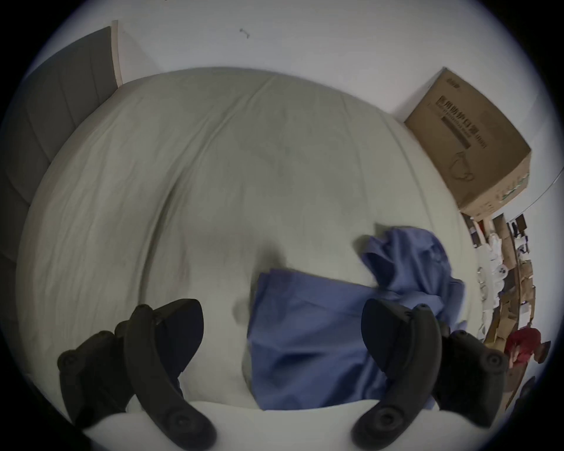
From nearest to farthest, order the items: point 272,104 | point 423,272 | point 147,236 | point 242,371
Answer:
1. point 242,371
2. point 147,236
3. point 423,272
4. point 272,104

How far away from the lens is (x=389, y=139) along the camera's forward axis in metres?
0.42

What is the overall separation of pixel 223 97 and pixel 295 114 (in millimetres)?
173

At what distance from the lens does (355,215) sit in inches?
8.84

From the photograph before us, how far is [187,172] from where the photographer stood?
18.8cm

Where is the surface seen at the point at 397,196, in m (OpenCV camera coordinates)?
(0.233, -0.060, 0.282)

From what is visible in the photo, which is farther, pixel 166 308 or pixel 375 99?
pixel 375 99

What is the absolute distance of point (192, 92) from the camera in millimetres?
291

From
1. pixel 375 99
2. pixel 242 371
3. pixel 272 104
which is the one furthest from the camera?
pixel 375 99

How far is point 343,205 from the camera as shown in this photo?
226mm

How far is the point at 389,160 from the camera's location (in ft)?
1.13

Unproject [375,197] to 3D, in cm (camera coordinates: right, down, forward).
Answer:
(16.0, -5.0, 25.6)

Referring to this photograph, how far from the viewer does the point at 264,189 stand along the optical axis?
0.20 meters

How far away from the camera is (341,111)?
40.8 centimetres

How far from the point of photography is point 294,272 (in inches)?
6.46

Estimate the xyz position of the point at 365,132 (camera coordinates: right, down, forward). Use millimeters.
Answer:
(229, -259, 378)

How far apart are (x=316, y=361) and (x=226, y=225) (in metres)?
0.17

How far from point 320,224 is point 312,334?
0.13 metres

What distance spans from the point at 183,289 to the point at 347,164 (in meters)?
0.31

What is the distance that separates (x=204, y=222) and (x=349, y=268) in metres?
0.17

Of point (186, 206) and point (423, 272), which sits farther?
point (423, 272)

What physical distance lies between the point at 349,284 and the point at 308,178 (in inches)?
5.98
